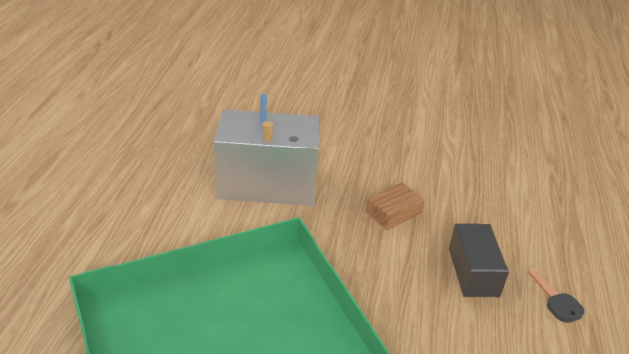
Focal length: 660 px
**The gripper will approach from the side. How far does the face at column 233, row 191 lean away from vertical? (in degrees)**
about 0 degrees

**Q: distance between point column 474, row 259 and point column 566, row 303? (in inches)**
about 3.0 inches

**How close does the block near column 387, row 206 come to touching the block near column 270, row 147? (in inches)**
about 1.7 inches

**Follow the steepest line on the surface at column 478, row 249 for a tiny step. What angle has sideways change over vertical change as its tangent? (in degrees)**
about 90 degrees

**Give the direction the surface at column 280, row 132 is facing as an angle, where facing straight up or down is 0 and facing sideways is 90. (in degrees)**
about 0 degrees

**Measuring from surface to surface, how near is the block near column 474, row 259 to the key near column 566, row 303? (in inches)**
about 1.1 inches

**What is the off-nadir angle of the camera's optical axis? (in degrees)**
about 53 degrees

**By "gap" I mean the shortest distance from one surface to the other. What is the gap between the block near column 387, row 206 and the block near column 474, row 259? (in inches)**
about 1.7 inches

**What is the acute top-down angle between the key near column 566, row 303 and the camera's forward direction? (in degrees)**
about 26 degrees

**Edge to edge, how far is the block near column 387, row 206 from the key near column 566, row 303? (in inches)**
about 3.8 inches

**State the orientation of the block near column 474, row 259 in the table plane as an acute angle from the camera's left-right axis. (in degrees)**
about 87 degrees

